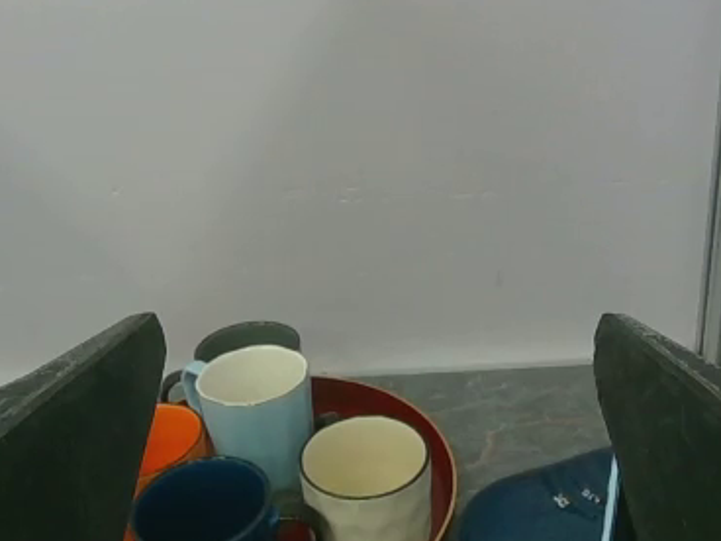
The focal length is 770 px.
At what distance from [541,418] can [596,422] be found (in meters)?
0.048

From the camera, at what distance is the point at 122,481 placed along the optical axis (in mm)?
131

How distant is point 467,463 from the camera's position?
644mm

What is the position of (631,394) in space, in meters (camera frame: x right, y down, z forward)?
(0.045, 0.021, 0.127)

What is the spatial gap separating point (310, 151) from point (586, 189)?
0.886ft

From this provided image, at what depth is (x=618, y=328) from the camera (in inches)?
5.36

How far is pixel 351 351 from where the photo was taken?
816 mm

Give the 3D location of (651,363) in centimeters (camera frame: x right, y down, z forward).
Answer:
(4.5, 1.4, 11.8)

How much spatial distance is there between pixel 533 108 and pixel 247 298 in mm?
343

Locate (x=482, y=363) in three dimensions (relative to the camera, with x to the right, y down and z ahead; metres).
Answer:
(0.130, 0.098, 0.812)

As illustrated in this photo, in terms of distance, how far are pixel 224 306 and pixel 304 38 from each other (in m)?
0.286

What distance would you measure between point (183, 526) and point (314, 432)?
0.115m

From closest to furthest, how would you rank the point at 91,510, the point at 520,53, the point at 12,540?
the point at 12,540, the point at 91,510, the point at 520,53

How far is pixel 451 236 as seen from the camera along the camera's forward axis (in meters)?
0.759

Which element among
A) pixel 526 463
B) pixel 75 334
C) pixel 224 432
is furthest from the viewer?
pixel 75 334

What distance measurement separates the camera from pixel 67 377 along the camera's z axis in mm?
112

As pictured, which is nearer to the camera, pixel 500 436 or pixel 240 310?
pixel 500 436

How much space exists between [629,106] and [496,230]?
17.2cm

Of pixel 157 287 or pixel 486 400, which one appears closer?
pixel 486 400

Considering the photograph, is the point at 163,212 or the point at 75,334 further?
the point at 75,334

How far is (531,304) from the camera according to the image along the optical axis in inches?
31.00

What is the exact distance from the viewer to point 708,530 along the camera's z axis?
9.9 centimetres

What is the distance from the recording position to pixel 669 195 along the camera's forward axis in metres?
0.735
